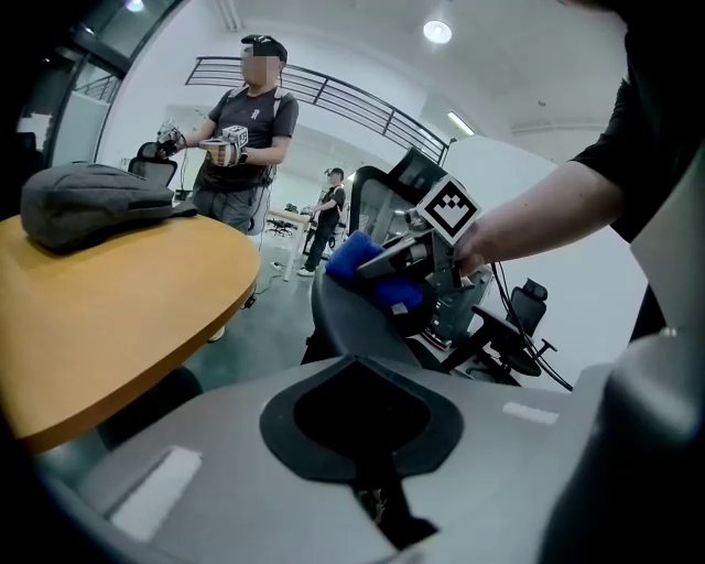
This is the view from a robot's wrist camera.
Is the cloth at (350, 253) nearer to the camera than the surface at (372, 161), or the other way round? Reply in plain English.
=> Pretty sure it's the cloth at (350, 253).
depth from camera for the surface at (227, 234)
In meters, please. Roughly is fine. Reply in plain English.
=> 0.46 metres, roughly.
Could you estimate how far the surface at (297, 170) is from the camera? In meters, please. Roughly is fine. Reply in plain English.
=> The camera is 3.85 metres from the surface at (297, 170).
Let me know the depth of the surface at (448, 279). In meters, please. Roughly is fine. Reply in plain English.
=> Its depth is about 0.23 metres.
